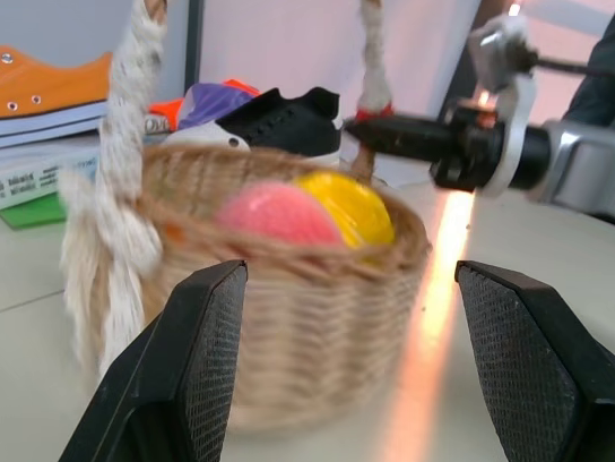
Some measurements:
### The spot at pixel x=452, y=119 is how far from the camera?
29.5cm from the camera.

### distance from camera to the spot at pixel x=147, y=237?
Somewhere near 16.4cm.

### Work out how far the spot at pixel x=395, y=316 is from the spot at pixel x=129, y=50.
Close to 15.7cm.

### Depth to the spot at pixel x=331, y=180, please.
I'd say 26.0cm.

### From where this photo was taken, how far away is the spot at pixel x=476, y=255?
About 50.5cm.

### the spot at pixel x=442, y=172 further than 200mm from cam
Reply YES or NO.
YES

